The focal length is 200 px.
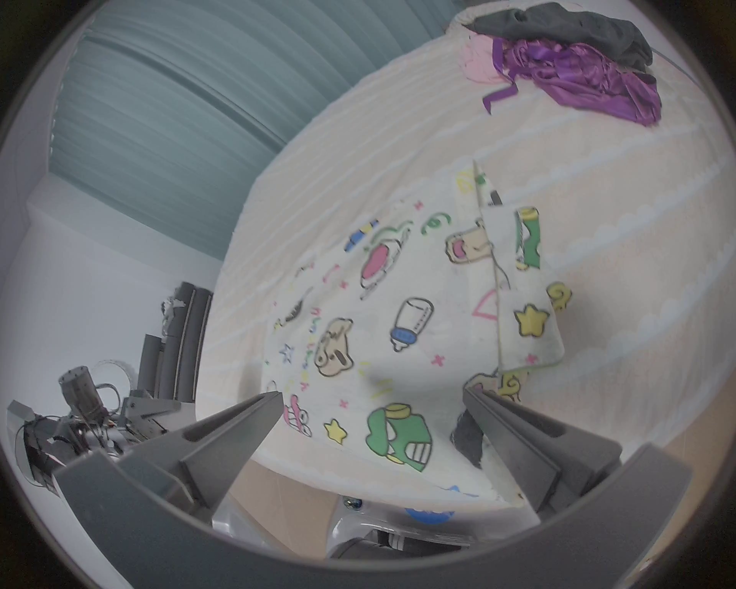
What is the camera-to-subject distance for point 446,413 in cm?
9.7

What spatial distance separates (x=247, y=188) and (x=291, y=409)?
5.964 ft

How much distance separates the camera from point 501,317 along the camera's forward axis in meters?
0.099

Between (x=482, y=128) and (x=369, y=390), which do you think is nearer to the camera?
(x=369, y=390)

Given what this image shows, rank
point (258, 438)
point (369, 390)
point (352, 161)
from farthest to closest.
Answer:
1. point (352, 161)
2. point (369, 390)
3. point (258, 438)

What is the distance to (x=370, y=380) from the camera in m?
0.130

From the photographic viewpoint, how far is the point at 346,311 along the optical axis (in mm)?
162

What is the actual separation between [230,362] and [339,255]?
40.2 centimetres

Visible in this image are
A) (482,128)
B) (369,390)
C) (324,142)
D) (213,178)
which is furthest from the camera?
(213,178)

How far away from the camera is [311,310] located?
0.614 ft

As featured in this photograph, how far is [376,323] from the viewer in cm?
14.1

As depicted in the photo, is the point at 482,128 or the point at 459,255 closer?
the point at 459,255

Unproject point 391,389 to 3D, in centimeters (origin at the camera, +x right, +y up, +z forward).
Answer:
(1.5, -6.0, 12.0)

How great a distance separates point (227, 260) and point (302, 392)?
0.848m

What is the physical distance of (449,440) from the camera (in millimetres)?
90

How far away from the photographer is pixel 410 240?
0.480 feet

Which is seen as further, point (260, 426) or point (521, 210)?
point (521, 210)

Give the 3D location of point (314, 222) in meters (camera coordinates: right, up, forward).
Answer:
(-0.097, 0.132, 0.345)

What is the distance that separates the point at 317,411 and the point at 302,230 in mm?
319

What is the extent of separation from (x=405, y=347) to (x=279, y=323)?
0.517ft

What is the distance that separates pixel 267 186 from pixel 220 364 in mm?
754

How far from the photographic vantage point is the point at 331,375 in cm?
15.3

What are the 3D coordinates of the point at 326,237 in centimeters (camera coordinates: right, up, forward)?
(-6.5, 8.9, 30.0)
